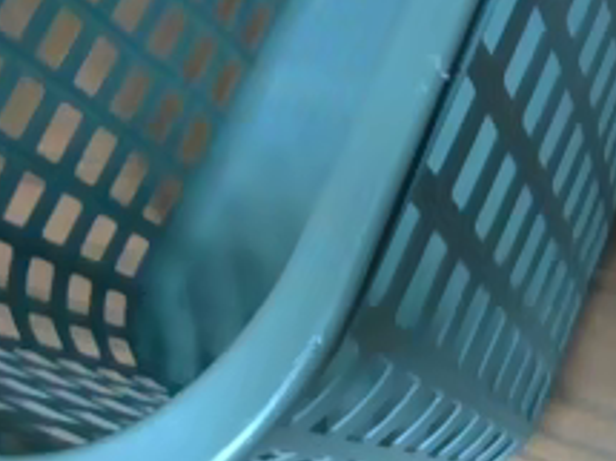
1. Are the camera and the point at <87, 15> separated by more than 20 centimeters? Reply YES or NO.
YES.
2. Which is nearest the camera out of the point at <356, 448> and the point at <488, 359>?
The point at <356, 448>.
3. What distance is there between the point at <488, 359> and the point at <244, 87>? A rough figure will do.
~29 centimeters.
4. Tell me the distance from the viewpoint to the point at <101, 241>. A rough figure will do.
~50 centimeters.
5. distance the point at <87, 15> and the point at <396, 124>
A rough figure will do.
~29 centimeters.
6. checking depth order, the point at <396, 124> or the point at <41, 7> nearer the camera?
The point at <396, 124>.
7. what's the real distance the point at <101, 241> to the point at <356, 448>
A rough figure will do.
~27 centimeters.
